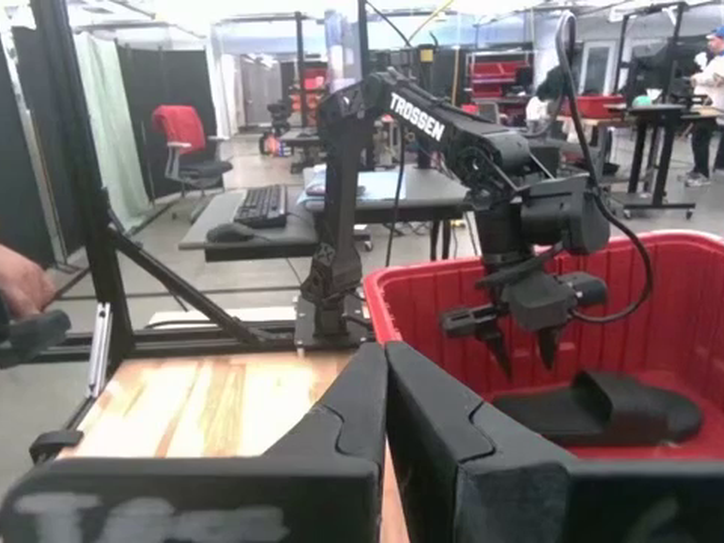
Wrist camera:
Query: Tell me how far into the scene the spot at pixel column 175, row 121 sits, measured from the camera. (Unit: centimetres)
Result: 468
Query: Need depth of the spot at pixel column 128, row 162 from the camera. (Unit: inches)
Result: 175
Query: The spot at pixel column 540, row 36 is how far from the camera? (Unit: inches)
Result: 194
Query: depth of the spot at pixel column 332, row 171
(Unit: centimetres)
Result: 73
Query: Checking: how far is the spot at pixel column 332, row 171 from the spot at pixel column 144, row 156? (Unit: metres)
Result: 4.72
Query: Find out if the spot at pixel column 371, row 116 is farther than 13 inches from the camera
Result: yes
